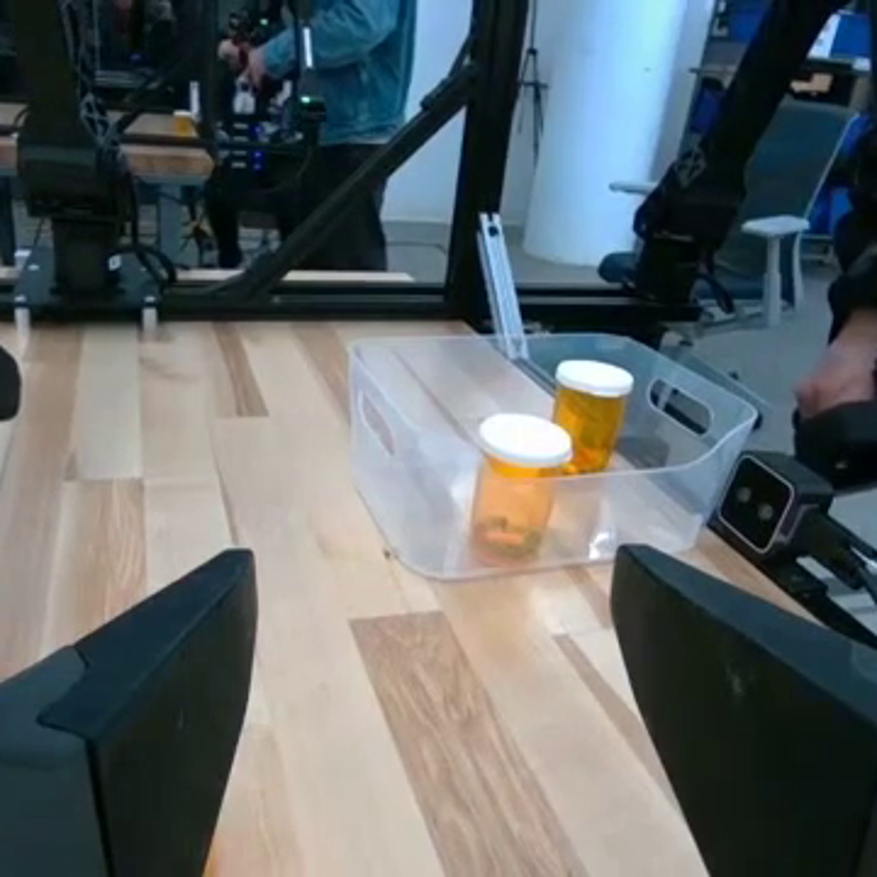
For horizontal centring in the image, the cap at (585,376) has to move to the left.
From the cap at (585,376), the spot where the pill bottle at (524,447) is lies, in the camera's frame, 4.6cm left, 4.0cm down and 5.9cm back.
